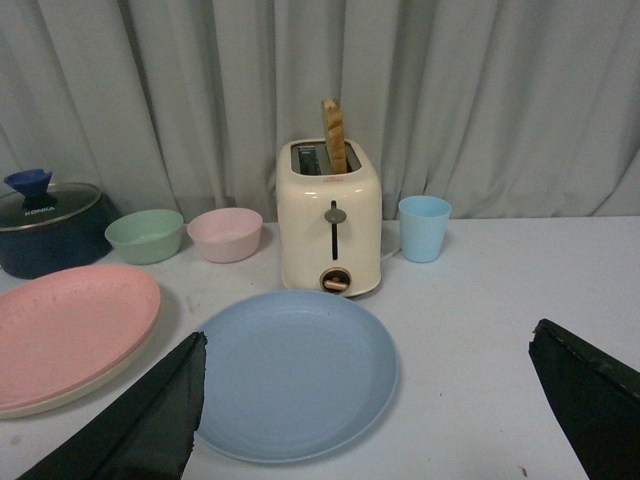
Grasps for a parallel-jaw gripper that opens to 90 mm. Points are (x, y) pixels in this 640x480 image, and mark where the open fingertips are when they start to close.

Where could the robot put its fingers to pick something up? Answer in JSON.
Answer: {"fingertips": [[393, 228], [455, 232]]}

